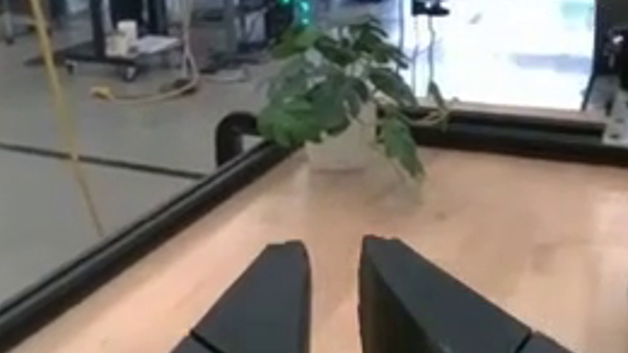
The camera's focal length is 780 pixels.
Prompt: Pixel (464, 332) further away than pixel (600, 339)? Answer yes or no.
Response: No

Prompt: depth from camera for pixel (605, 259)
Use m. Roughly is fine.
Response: 0.55 m

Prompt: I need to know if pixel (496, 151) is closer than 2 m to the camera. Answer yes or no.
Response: Yes

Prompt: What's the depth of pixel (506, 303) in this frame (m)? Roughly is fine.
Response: 0.50 m

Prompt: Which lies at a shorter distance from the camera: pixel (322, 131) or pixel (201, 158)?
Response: Pixel (322, 131)

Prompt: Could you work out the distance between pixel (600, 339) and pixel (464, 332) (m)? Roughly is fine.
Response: 0.42 m

